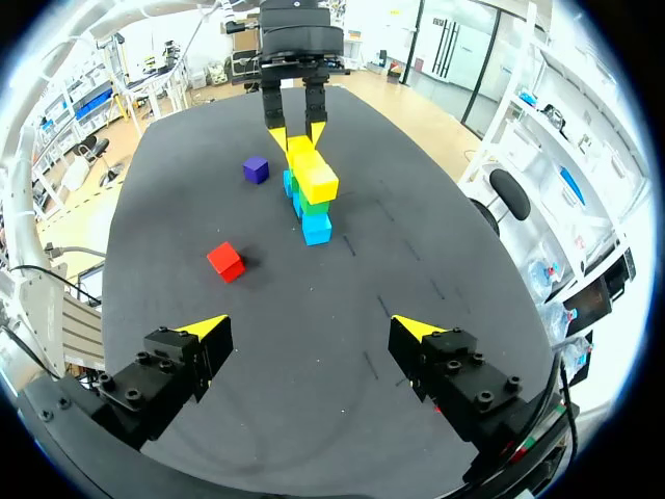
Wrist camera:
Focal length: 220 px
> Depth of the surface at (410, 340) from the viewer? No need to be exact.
8 centimetres
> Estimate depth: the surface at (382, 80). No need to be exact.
317 centimetres
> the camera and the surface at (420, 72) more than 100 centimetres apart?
Yes
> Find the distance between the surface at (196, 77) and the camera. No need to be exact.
240 centimetres
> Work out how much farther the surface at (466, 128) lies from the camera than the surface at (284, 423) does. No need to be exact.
225 centimetres
